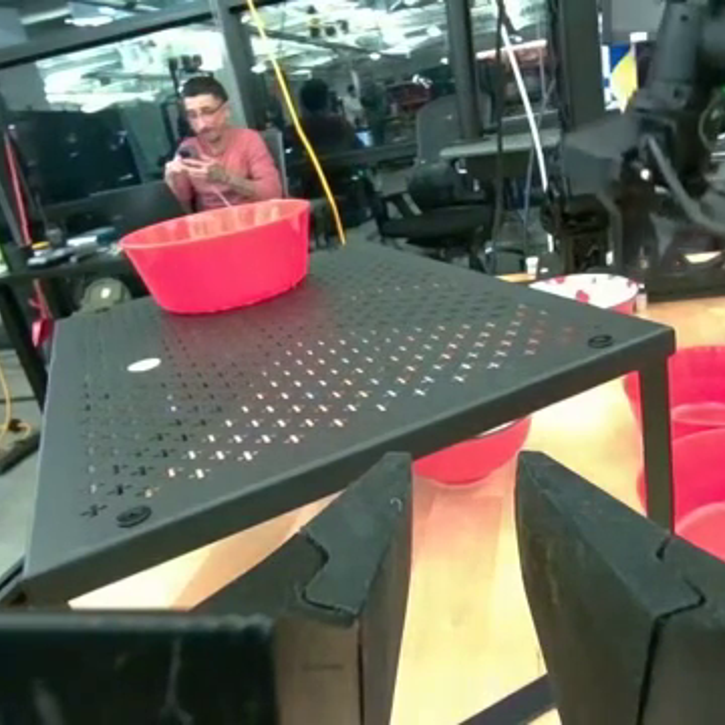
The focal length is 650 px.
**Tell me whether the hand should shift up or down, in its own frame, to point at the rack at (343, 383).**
down

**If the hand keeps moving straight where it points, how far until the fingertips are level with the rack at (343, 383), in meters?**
0.145 meters

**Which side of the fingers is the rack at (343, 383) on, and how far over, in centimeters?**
3.6 centimeters to the left

